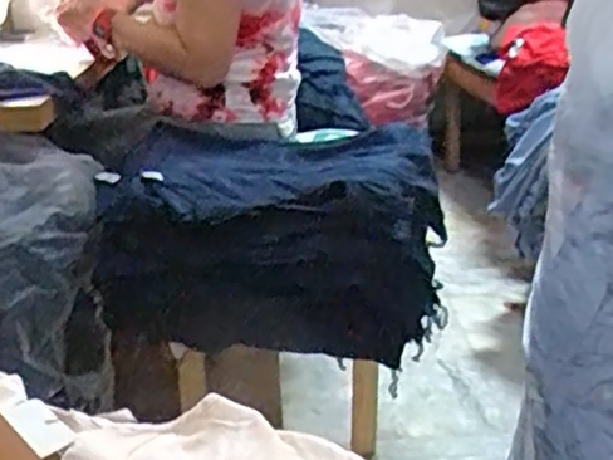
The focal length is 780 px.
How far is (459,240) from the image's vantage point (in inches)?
115.49

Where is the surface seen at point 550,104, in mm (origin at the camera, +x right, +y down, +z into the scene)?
(636, -326, 2023)

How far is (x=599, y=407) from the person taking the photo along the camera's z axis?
2.954ft

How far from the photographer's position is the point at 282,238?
1.13 m

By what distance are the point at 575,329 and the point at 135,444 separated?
1.809 ft

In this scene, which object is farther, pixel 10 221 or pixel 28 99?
pixel 28 99

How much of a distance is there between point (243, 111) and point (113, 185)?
390 mm

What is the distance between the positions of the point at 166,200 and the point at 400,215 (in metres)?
0.34

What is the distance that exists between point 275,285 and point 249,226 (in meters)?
0.10

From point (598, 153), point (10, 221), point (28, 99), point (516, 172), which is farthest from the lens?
point (516, 172)

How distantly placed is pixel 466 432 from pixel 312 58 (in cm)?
101.3

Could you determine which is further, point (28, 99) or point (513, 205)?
point (513, 205)

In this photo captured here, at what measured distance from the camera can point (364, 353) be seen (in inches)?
46.46

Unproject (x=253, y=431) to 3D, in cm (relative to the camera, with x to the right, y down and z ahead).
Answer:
(-4.2, 15.8, 61.5)

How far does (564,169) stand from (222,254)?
1.615 ft

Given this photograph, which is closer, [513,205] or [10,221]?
[10,221]

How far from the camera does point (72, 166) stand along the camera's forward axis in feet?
4.12

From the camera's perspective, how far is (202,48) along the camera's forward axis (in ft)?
4.69

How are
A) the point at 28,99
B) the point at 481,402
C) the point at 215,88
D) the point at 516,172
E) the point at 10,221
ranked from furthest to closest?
the point at 516,172 → the point at 481,402 → the point at 215,88 → the point at 28,99 → the point at 10,221

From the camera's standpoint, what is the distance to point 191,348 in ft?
4.00

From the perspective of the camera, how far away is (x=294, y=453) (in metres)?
0.61

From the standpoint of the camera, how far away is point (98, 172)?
1.28 metres

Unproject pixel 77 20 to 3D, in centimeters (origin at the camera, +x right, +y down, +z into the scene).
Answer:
(-44.2, -40.4, 152.4)
